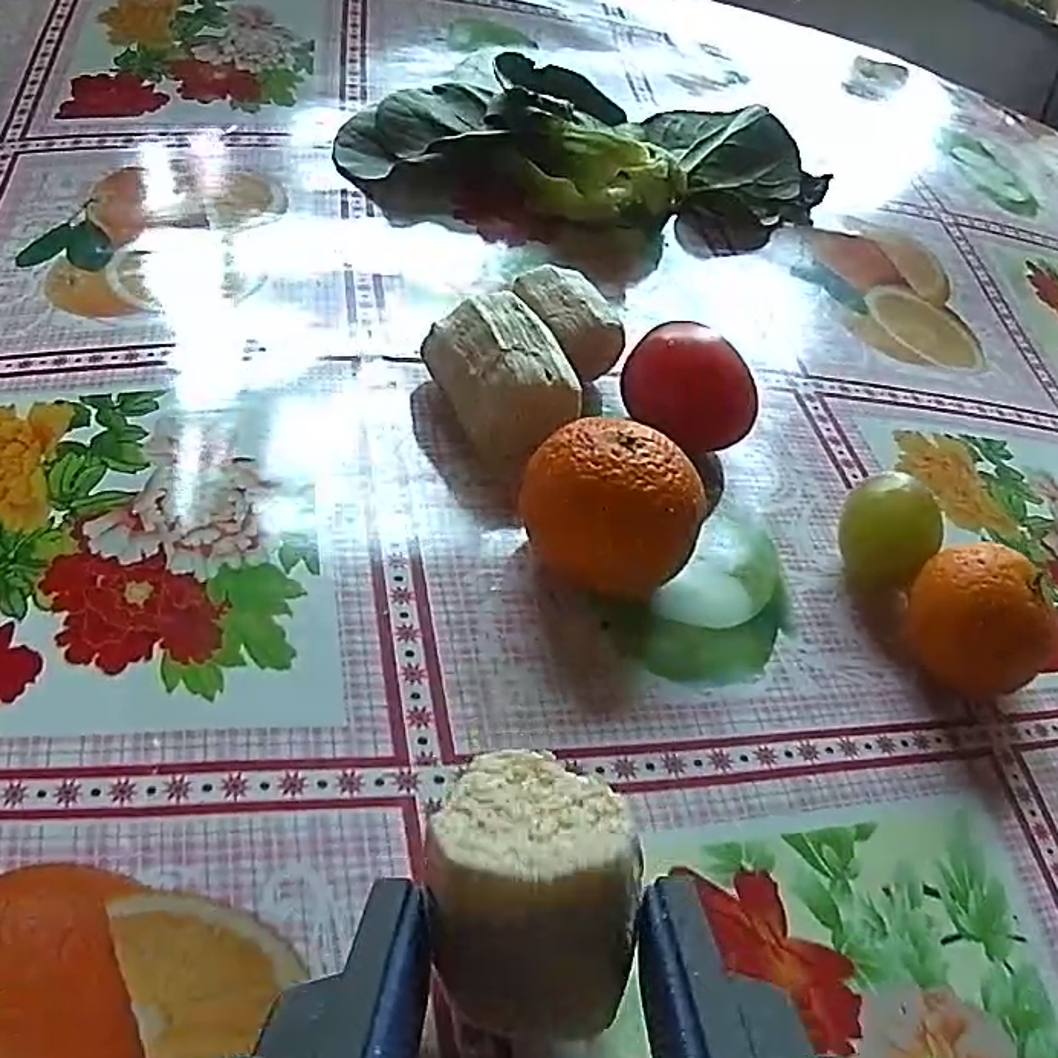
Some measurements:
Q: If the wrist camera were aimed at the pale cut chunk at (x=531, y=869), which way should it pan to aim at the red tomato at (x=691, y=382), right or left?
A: Right
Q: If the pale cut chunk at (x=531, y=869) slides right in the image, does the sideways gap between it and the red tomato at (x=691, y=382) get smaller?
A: Yes
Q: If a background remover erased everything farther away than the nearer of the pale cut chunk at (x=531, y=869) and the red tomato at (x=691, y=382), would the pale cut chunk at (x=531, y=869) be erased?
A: No
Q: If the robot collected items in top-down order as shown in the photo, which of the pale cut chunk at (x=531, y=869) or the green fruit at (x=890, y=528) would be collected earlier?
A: The green fruit
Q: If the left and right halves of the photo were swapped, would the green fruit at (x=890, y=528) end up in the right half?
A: No
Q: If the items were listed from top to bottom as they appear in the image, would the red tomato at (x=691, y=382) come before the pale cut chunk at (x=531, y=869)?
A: Yes
